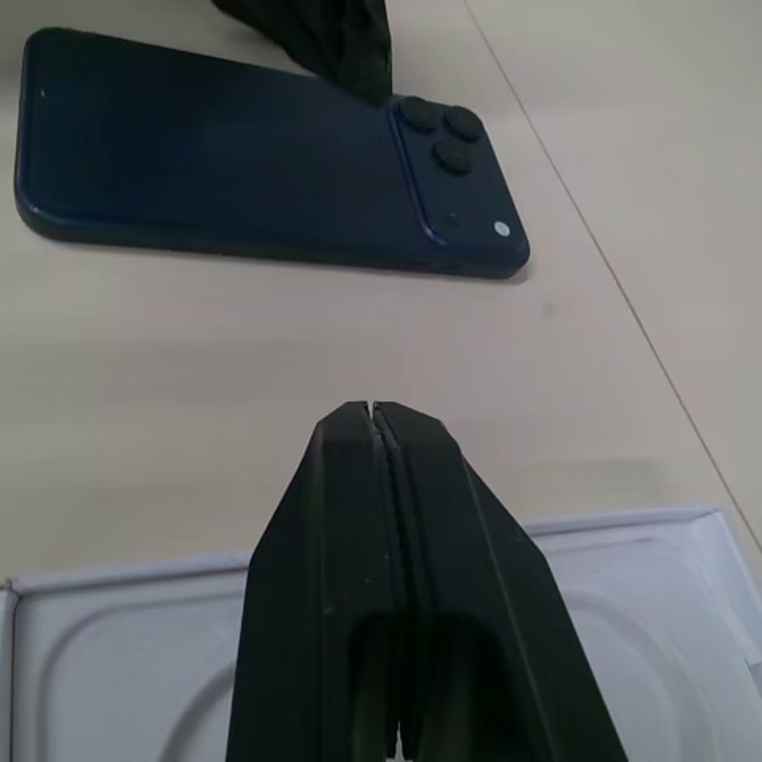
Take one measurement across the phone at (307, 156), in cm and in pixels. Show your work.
Actual size ≈ 15.8 cm
Endpoints: (19, 131), (501, 173)
Size in the image = √((501 − 19)² + (173 − 131)²) = 484 px
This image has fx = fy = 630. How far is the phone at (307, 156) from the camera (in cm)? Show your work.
Depth = focal length × actual size ÷ size in the image = 630 × 15.8 ÷ 484 = 20.6 cm
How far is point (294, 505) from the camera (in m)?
0.071
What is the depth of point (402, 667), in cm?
6.1
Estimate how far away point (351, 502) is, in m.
0.068
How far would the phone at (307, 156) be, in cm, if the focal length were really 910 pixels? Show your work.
Depth = focal length × actual size ÷ size in the image = 910 × 15.8 ÷ 484 = 29.7 cm
